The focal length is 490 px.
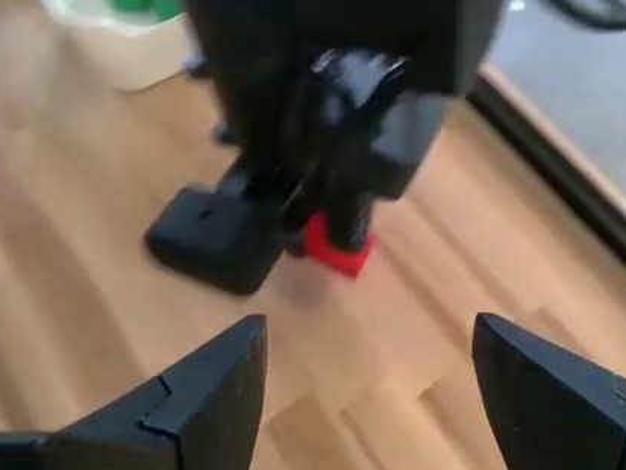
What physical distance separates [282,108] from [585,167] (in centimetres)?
26.7

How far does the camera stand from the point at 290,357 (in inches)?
12.98

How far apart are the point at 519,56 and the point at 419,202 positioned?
55.18 inches

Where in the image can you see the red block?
(338, 249)

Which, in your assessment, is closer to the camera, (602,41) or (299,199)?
(299,199)

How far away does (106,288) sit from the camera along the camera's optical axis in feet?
1.145

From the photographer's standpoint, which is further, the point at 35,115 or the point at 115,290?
the point at 35,115

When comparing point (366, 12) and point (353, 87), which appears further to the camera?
point (353, 87)

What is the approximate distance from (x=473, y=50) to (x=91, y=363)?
29.9cm

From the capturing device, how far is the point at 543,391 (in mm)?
75

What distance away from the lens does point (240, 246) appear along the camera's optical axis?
22.7 centimetres

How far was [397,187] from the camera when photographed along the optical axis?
23.7 cm

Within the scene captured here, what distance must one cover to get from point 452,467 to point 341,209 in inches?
7.00

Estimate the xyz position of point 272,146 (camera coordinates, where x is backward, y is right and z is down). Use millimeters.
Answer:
(-244, -20, -43)

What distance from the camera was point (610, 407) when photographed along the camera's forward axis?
6.3cm

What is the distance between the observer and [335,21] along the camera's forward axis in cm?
16.5

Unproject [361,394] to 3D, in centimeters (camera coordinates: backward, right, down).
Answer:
(-32.0, 3.2, 10.5)

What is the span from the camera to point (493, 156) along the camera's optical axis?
1.281 ft
